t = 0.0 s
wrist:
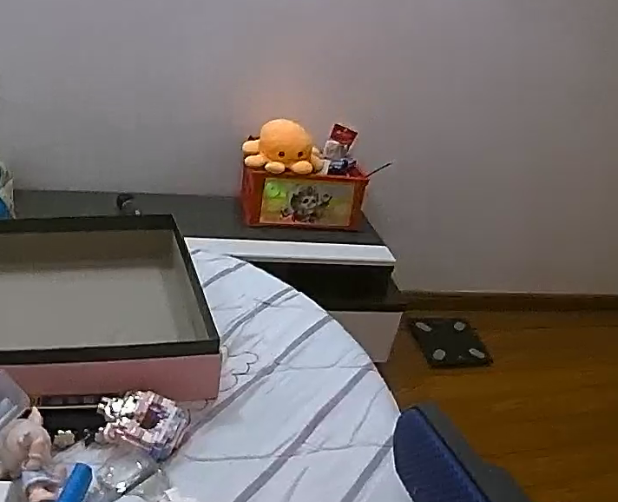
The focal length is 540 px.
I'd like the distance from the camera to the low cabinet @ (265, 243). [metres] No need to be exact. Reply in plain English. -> The camera is separated from the low cabinet @ (265, 243) by 1.4m.
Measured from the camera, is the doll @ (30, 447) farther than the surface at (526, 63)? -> No.
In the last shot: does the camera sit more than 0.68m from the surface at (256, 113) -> Yes.
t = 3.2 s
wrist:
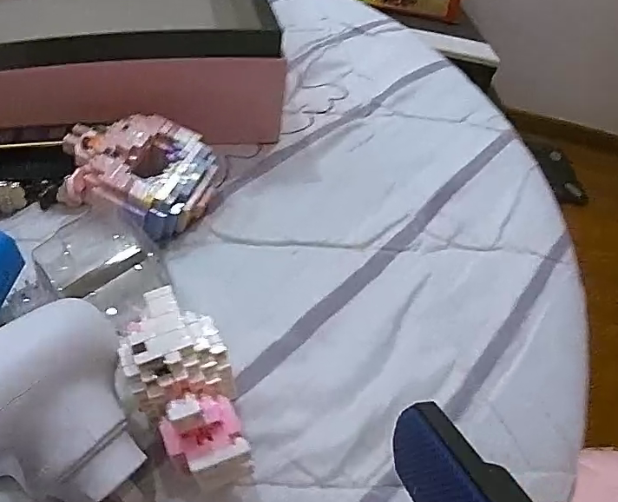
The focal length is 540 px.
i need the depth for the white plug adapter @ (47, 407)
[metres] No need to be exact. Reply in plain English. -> The distance from the camera to the white plug adapter @ (47, 407) is 0.1m.
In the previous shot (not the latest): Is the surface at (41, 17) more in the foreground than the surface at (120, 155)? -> Yes.
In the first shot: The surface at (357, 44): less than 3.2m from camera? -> Yes.
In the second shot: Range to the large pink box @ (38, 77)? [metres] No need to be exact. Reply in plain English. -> Along the camera's viewing axis, the large pink box @ (38, 77) is 0.2m out.
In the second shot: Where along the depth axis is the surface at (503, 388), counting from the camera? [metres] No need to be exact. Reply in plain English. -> The scene depth at the surface at (503, 388) is 0.2m.
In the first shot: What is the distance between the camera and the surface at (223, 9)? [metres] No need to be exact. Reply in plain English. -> The surface at (223, 9) lies at roughly 1.4m from the camera.
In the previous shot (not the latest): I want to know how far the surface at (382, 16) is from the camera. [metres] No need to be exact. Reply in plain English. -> The z-distance from the camera to the surface at (382, 16) is 1.5m.
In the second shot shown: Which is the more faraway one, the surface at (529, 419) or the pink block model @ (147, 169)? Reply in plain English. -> Of the surface at (529, 419) and the pink block model @ (147, 169), the one sitting further away is the pink block model @ (147, 169).
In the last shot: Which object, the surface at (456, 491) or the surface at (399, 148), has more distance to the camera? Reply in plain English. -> Of the surface at (456, 491) and the surface at (399, 148), the one with the larger depth is the surface at (399, 148).
